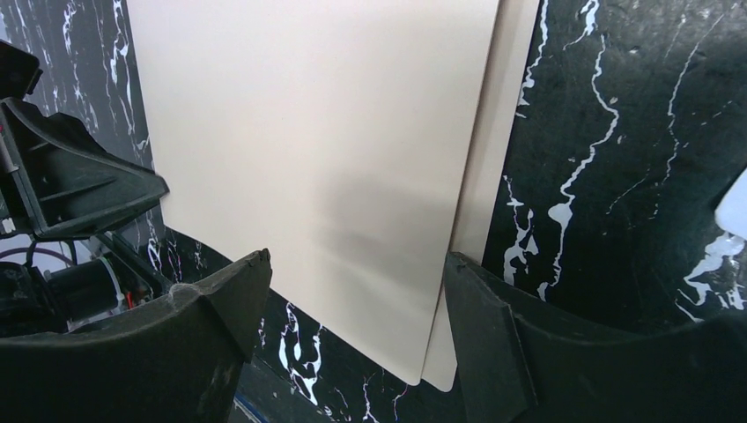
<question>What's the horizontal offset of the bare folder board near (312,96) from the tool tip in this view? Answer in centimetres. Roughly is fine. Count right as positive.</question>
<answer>-2</answer>
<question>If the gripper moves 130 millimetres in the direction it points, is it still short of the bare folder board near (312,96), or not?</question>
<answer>no</answer>
